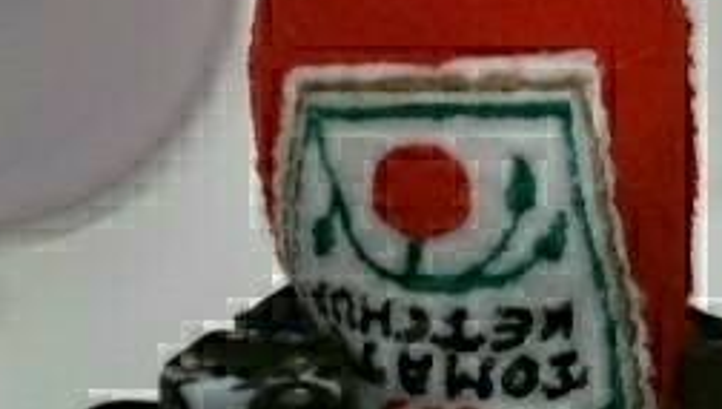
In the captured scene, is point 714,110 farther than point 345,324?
Yes

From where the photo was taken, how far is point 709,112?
42.3 cm

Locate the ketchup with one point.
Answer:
(471, 173)

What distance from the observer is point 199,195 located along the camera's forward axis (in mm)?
425

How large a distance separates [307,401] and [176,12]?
350mm

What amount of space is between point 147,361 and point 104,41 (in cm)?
15.9

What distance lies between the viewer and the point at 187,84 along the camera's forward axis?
42.7 centimetres

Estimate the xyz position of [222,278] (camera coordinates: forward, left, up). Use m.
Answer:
(0.422, 0.066, -0.036)

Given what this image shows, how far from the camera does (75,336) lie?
0.422 meters

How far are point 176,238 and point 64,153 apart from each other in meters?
0.071

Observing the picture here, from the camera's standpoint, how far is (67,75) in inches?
16.90

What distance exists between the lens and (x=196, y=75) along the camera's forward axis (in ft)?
1.402

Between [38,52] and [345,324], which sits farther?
[38,52]

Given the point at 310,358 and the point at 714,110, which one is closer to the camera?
the point at 310,358

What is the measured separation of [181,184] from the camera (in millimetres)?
426

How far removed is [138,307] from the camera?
1.384ft

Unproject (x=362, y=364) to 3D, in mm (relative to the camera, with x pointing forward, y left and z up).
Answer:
(124, 0, -22)

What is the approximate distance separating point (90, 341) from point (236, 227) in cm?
8.9
